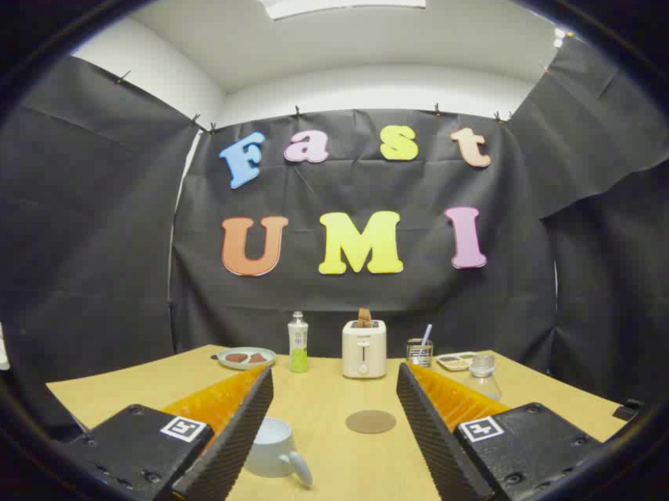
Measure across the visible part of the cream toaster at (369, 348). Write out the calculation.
Real size ≈ 12.6 cm
Edge pixels: (341, 348), (386, 348)
Size in the image = 386 − 341 = 45 px
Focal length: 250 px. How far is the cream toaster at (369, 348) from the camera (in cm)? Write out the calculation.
Distance = focal length × real size ÷ size in the image = 250 × 12.6 ÷ 45 = 70.0 cm
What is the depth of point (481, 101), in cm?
115.7
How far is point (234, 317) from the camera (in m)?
1.00
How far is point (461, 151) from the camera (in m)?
1.00
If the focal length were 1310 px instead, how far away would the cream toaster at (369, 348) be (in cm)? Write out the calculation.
Distance = focal length × real size ÷ size in the image = 1310 × 12.6 ÷ 45 = 366.8 cm
